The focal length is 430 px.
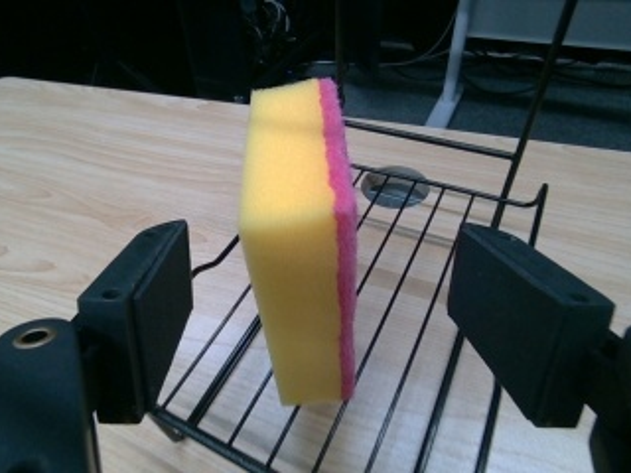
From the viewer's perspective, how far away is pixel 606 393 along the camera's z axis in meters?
0.068

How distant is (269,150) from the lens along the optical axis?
0.406 feet

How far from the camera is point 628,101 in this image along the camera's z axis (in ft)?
4.898

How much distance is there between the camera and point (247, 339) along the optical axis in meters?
0.241

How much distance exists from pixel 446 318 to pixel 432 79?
160.5 centimetres

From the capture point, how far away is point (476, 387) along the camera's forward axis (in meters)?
0.217

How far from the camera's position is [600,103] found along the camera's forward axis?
1.500 m

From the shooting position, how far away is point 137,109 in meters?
0.440

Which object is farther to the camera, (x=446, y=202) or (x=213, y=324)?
(x=446, y=202)

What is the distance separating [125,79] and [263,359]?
1.467 metres

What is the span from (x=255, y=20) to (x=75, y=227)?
4.786ft

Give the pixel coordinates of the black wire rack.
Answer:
(419, 296)

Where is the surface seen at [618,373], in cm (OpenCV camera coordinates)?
(4.4, 2.0, 6.6)

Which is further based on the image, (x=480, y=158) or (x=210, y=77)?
(x=210, y=77)

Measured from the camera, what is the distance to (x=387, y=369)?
0.743 ft

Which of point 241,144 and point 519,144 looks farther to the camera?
point 241,144

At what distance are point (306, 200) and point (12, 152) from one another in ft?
1.397

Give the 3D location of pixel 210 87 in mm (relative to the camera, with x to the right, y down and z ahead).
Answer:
(-385, -540, 1529)
